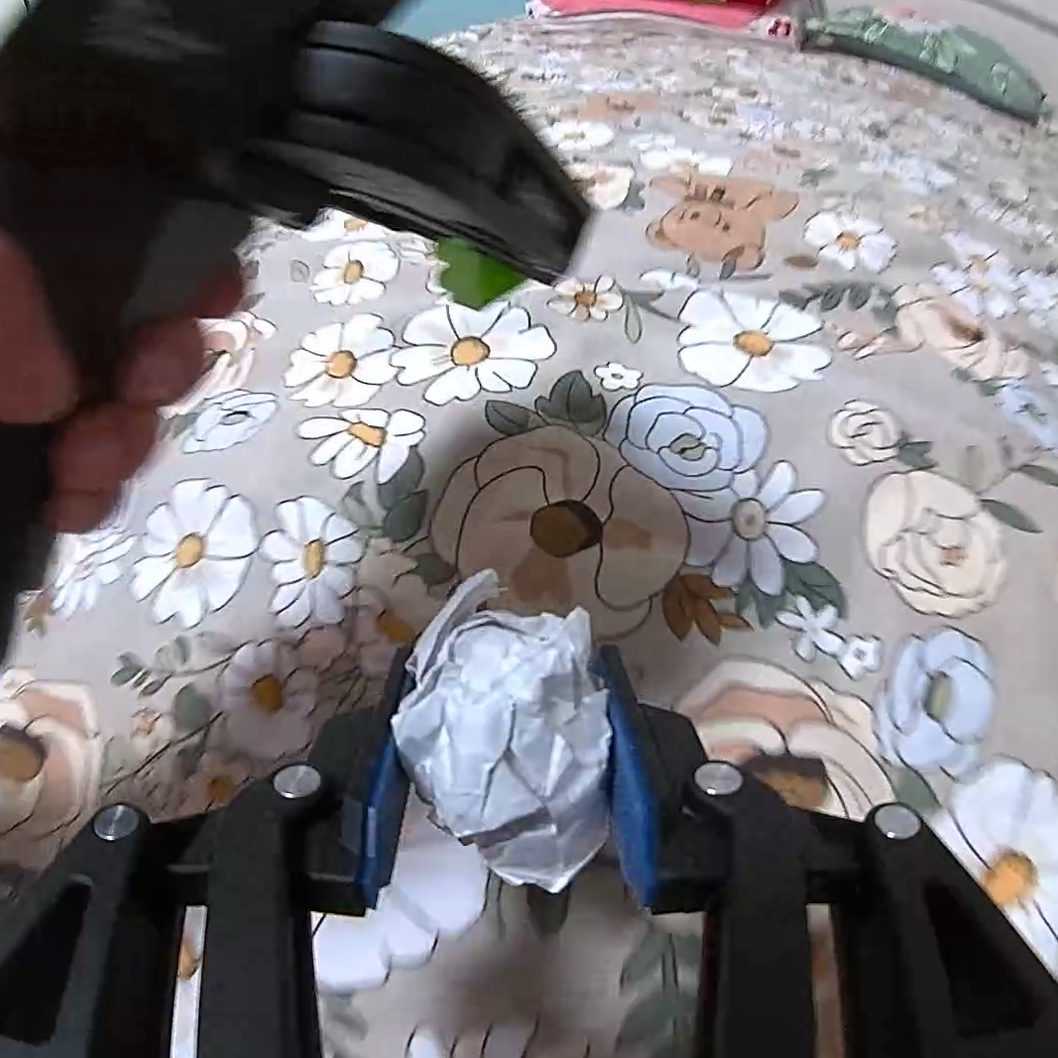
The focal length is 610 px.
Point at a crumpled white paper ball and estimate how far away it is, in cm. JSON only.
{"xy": [511, 742], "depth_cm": 9.0}
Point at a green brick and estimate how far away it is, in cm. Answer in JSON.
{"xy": [476, 271], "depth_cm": 17.2}
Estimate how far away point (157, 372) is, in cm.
9.2
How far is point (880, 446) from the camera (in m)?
0.22
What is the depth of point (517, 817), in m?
0.09
